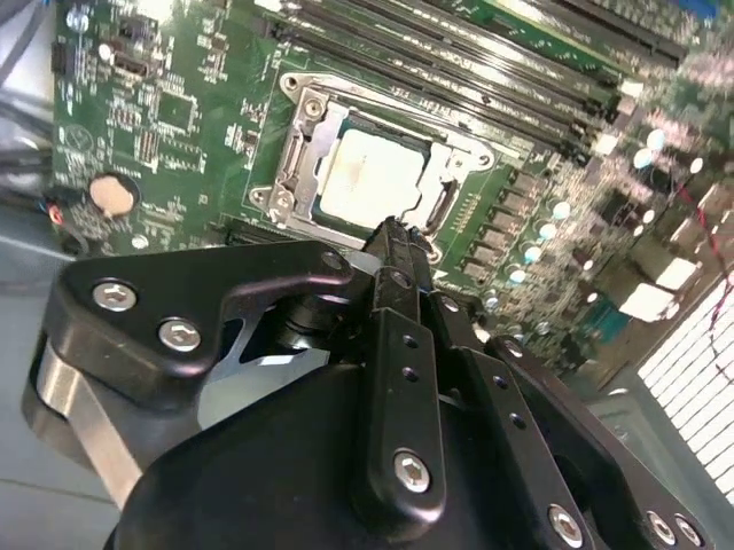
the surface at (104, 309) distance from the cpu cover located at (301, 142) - 0.151 meters.
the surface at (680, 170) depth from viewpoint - 0.211 meters.
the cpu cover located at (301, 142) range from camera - 0.203 meters.
